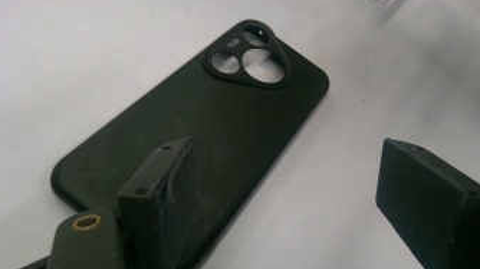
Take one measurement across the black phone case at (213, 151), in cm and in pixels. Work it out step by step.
Real span ≈ 7.6 cm
Endpoints: (144, 97), (256, 184)
Span in pixels = √((256 − 144)² + (184 − 97)²) = 142 px
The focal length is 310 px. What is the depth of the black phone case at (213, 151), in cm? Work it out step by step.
Depth = focal length × real span ÷ span in pixels = 310 × 7.6 ÷ 142 = 16.6 cm
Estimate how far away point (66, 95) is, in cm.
16.4
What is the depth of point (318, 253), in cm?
16.4
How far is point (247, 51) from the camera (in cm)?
20.4
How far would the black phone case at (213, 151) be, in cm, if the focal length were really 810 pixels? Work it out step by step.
Depth = focal length × real span ÷ span in pixels = 810 × 7.6 ÷ 142 = 43.4 cm
